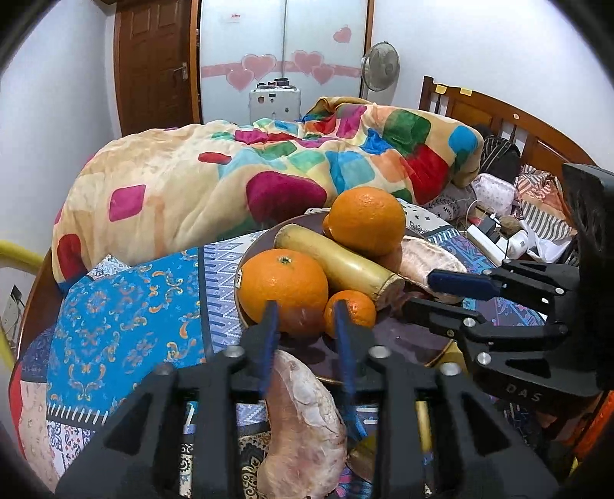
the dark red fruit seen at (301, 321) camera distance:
14.2 centimetres
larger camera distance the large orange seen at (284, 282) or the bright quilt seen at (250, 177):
the bright quilt
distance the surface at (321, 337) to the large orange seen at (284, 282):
5.1 centimetres
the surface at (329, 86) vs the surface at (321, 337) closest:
the surface at (321, 337)
